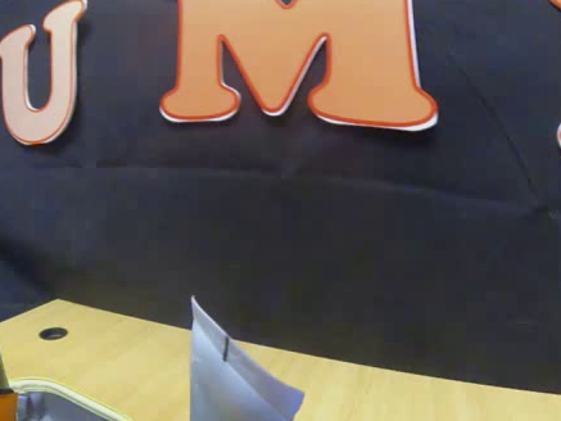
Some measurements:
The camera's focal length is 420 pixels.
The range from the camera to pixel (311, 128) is 52.8cm.
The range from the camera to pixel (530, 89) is 42.9cm.
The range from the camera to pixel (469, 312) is 51.6cm.
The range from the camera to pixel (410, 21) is 45.8cm.
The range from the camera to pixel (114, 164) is 63.3cm.
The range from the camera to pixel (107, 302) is 72.1cm.
